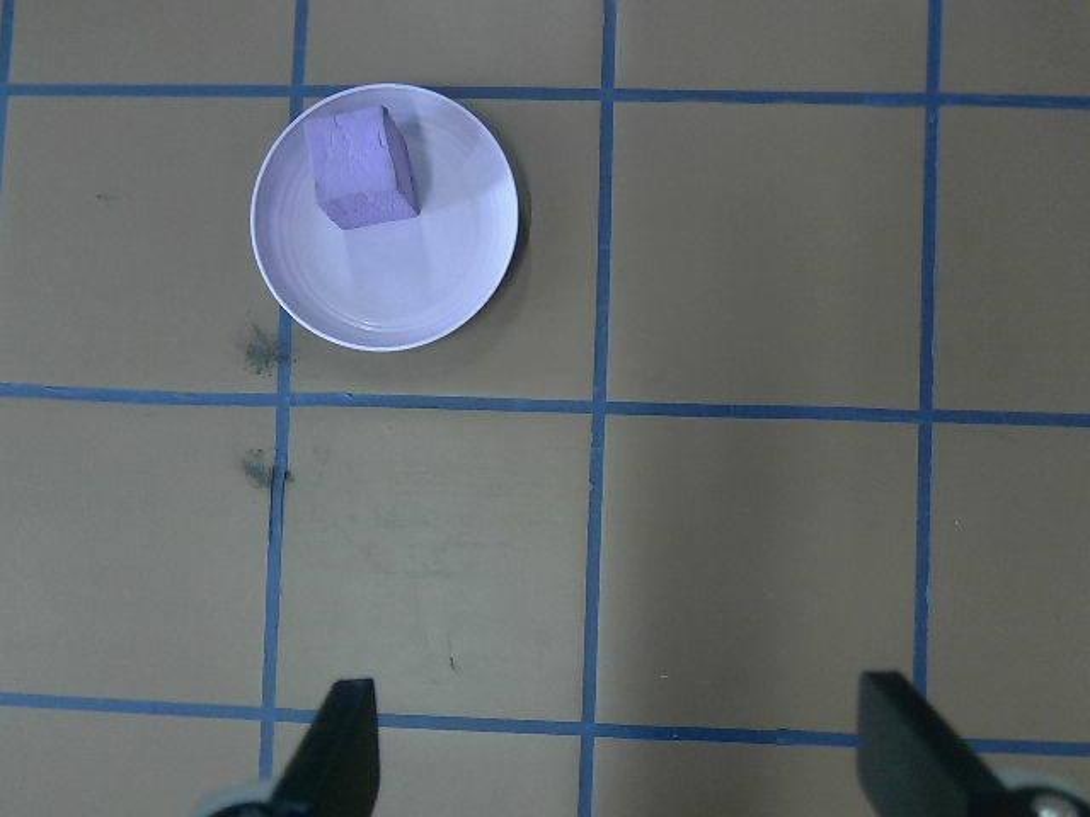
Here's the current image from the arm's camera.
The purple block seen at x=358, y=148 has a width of 6.7 cm.
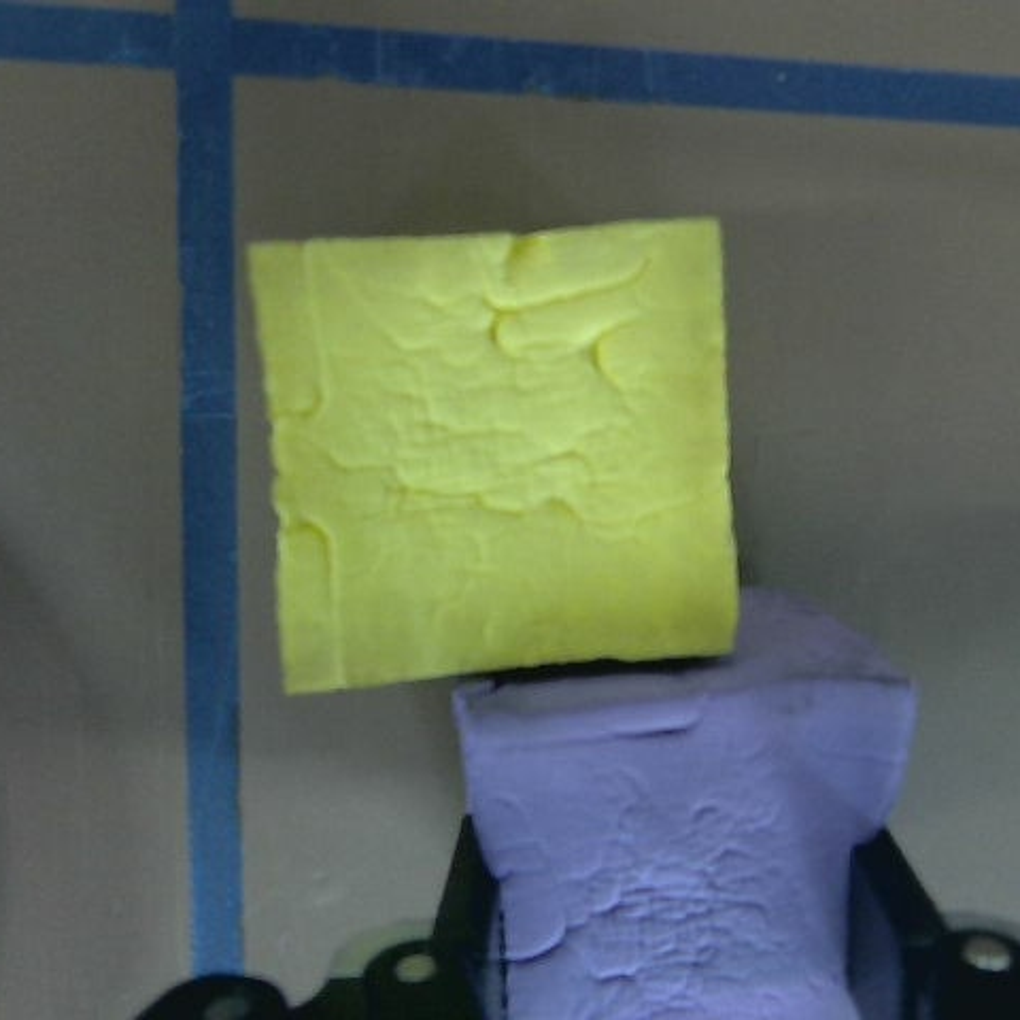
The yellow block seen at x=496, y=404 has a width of 5.9 cm.
